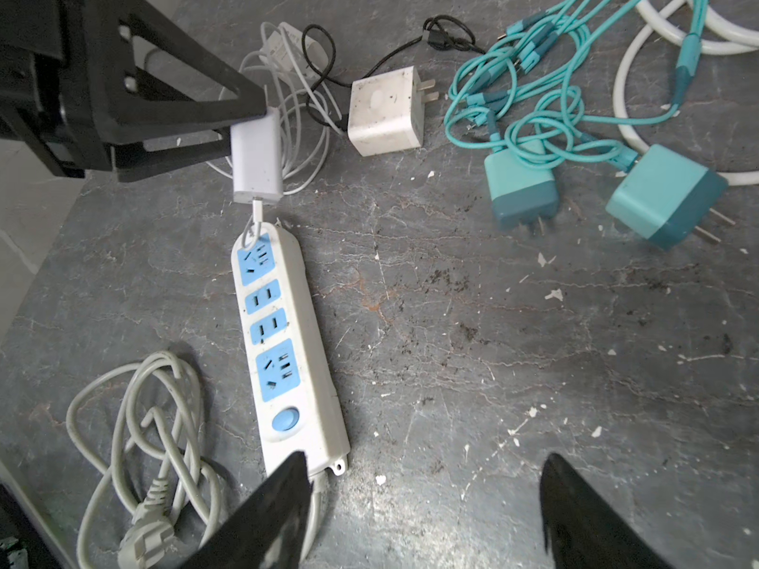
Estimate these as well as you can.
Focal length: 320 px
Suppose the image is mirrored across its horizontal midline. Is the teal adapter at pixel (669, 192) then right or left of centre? right
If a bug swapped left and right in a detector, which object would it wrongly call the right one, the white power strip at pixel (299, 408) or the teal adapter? the white power strip
